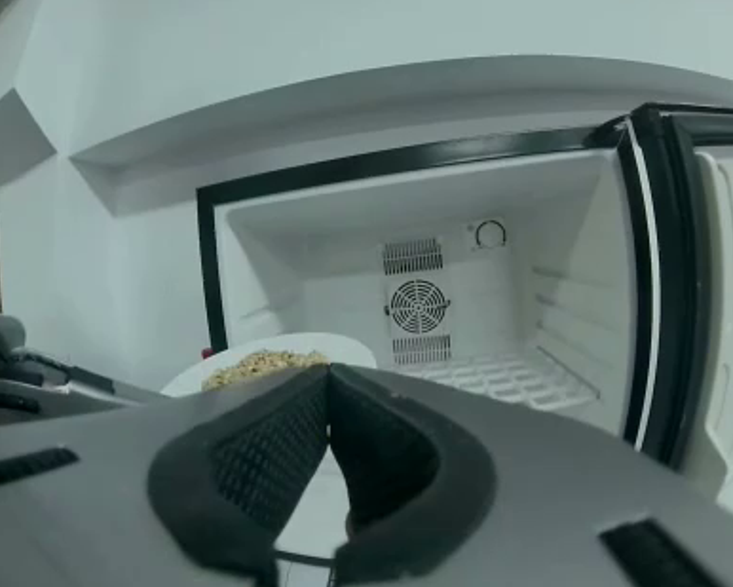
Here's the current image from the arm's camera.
**The surface at [149, 181]: more than 0.35m from the lens or not? Return a boolean.**
True

**The surface at [99, 152]: more than 0.3m from the lens or not? Return a boolean.**
True

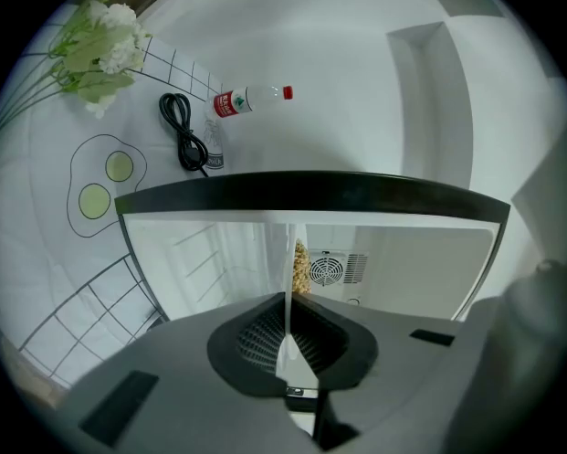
**The surface at [216, 112]: more than 0.1m from the lens or not? Return a boolean.**
True

**The surface at [368, 170]: more than 0.1m from the lens or not? Return a boolean.**
True

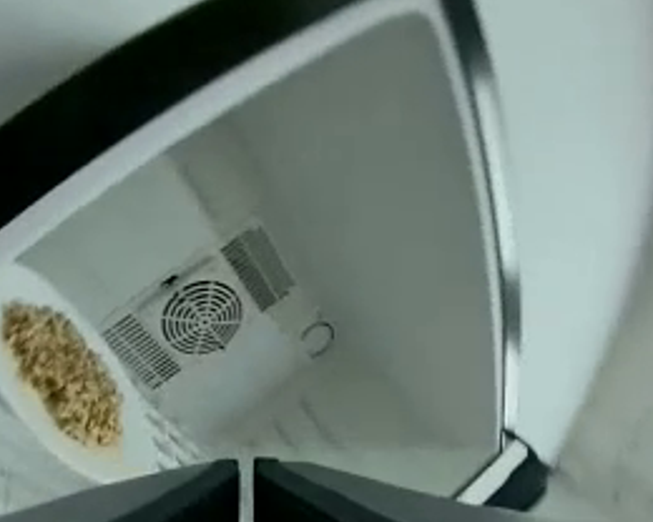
**The plate located at [59, 377]: more than 0.3m from the lens or not? Return a boolean.**
False

**The surface at [86, 307]: more than 0.2m from the lens or not? Return a boolean.**
True

